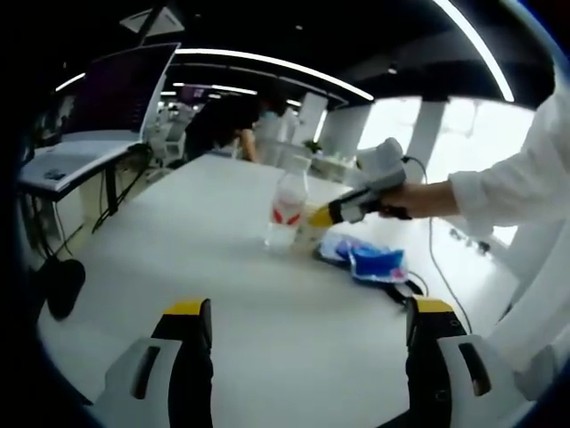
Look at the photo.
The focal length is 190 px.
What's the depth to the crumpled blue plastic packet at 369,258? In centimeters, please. Maybe 35.6cm.
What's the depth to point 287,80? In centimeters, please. Somewhere near 416.3cm.
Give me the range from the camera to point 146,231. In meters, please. Approximately 0.263m.
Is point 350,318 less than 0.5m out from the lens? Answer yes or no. yes
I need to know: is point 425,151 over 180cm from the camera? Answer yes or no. yes
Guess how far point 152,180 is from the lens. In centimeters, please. That's 203.5cm.
